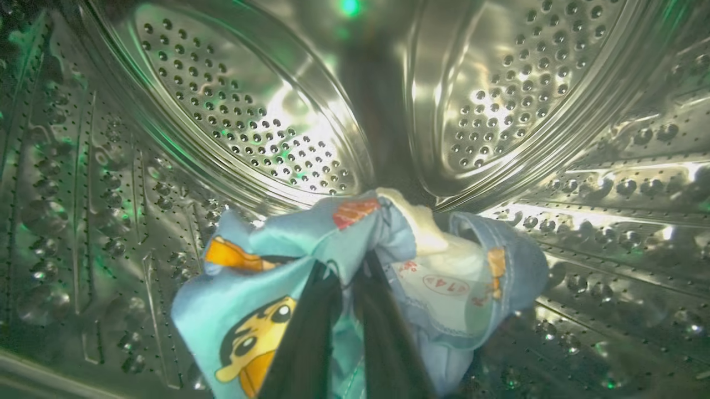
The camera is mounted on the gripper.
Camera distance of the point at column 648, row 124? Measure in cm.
19.6cm
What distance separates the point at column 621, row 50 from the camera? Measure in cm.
20.8cm
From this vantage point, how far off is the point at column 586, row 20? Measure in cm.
21.4cm
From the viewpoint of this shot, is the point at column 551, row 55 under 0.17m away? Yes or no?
no
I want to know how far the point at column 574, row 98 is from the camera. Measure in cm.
24.0cm
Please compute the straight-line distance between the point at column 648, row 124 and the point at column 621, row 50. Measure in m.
0.065m
